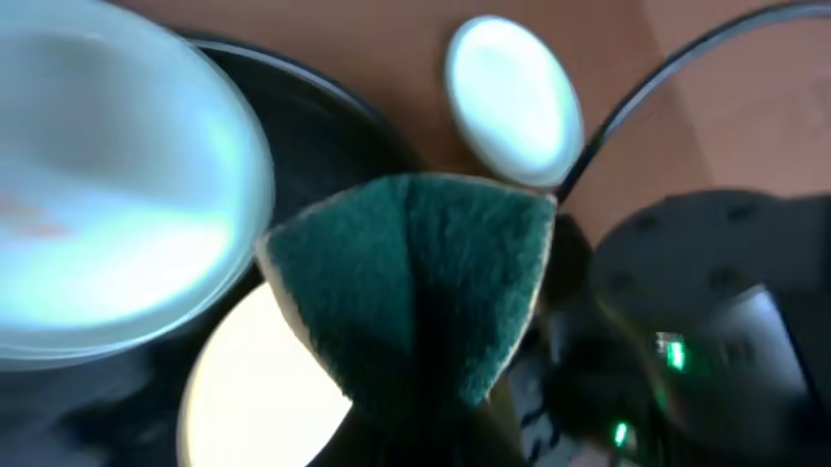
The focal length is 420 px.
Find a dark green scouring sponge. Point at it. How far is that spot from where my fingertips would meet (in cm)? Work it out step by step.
Where the fingertips would meet: pixel (414, 383), depth ≈ 9.5 cm
Dark green scouring sponge: pixel (405, 265), depth ≈ 8.0 cm
Ahead = object depth − fingertip depth = 8.0 − 9.5 = -1.5 cm
Right of the fingertips ≈ -0.1 cm
Down from the fingertips ≈ -2.8 cm
Straight-line distance = √(ahead² + right² + down²) = √((-1.5)² + (-0.1)² + (-2.8)²) = 3.2 cm
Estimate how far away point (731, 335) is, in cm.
9.8
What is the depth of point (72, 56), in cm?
22.4
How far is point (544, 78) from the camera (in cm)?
48.8
